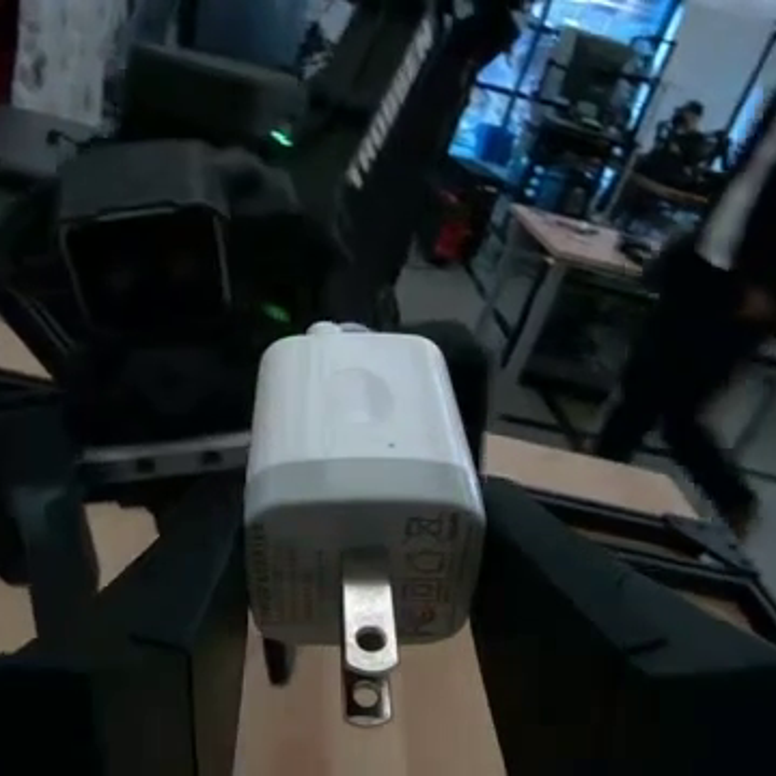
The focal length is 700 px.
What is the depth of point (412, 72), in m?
0.35
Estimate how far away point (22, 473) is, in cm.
18.4
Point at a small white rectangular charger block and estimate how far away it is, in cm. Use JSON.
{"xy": [361, 501], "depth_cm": 8.5}
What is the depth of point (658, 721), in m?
0.06
